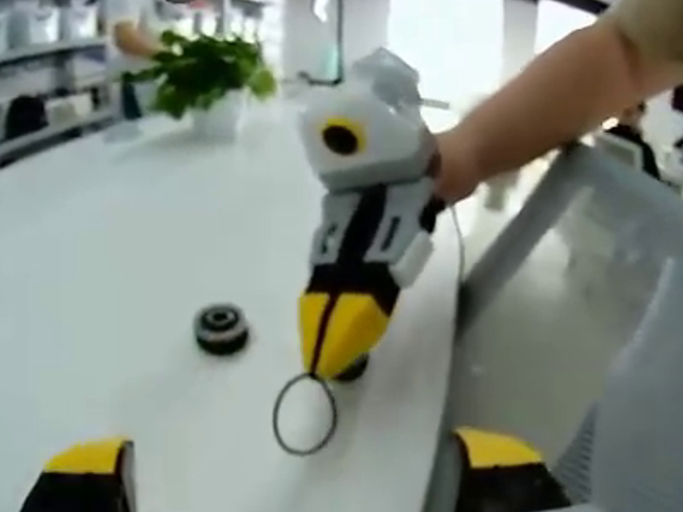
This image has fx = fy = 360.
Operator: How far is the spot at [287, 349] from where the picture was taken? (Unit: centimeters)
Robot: About 26.4 centimeters from the camera.
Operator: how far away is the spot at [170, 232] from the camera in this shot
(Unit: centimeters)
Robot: Looks like 40.9 centimeters.
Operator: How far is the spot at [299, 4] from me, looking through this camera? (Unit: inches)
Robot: About 164.9 inches from the camera.
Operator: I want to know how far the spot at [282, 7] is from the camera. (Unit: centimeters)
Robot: It's roughly 391.3 centimeters from the lens.
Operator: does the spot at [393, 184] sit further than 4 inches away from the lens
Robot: yep
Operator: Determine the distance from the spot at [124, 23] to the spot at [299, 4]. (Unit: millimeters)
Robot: Around 4065 millimeters, point to point.
